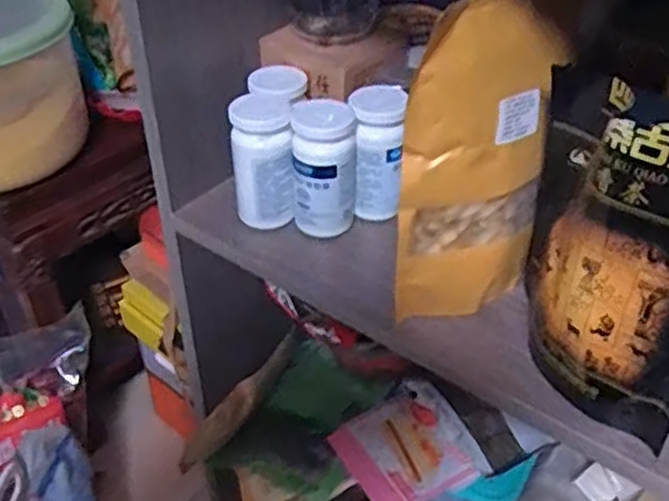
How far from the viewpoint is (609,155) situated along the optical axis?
0.383 meters

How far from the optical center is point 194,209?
0.656 meters

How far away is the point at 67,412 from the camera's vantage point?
115.9cm

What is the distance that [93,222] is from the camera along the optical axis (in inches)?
43.87

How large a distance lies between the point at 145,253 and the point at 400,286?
778mm

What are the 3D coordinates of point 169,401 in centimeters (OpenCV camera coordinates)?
(-30.6, 28.1, 135.4)

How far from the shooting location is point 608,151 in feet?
1.256

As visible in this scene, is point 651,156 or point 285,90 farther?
point 285,90

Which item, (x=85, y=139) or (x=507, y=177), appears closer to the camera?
(x=507, y=177)

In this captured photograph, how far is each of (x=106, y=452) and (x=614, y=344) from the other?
1.112 m

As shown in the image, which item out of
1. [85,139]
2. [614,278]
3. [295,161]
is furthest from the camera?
[85,139]

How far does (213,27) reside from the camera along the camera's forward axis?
61.1 cm

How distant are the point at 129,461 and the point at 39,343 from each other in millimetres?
323

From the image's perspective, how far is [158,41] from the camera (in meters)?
0.588

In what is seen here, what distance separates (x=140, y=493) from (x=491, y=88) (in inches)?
41.40

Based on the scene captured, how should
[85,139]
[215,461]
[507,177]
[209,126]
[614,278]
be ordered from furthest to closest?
[85,139] → [215,461] → [209,126] → [507,177] → [614,278]

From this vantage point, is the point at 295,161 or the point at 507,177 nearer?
the point at 507,177

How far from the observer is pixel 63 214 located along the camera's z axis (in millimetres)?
1069

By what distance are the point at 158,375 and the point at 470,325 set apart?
2.995 ft

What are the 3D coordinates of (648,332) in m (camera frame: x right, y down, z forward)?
(0.178, 0.046, 0.414)

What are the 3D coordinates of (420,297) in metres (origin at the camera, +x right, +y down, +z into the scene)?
(0.062, 0.034, 0.529)

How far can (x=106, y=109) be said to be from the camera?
3.736ft

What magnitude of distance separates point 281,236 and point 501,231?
0.664ft
